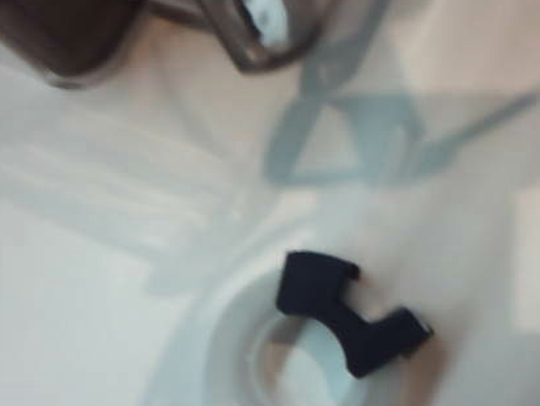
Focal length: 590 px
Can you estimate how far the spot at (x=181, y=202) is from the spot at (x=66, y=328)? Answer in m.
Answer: 0.048
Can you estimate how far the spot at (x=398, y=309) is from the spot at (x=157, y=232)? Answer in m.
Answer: 0.074
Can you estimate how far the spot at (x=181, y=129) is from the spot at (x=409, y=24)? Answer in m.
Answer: 0.077
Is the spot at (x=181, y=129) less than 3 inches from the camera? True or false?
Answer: False.
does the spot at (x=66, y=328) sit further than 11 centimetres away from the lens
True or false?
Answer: True.
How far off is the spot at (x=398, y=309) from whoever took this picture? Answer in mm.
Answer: 151
